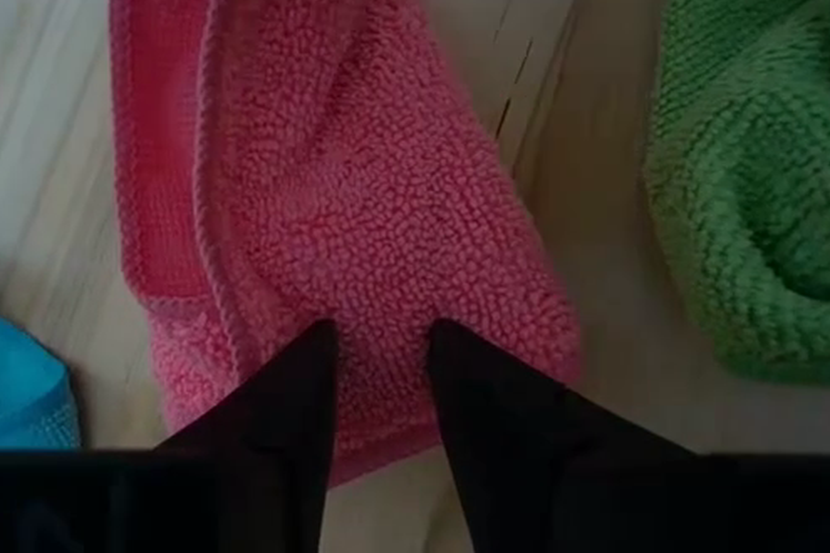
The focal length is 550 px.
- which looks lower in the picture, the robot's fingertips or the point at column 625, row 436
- In the picture, the point at column 625, row 436 appears lower than the robot's fingertips.
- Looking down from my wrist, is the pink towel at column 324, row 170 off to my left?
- yes
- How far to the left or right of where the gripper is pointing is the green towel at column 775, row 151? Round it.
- Measured left/right from the fingertips, the green towel at column 775, row 151 sits 6 centimeters to the right.
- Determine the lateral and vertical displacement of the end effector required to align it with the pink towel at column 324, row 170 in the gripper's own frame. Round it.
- The sideways and vertical offset from the gripper's axis to the pink towel at column 324, row 170 is 1 centimeter to the left and 3 centimeters up.
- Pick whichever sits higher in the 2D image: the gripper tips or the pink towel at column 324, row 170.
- In the 2D image, the pink towel at column 324, row 170 appears higher than the gripper tips.
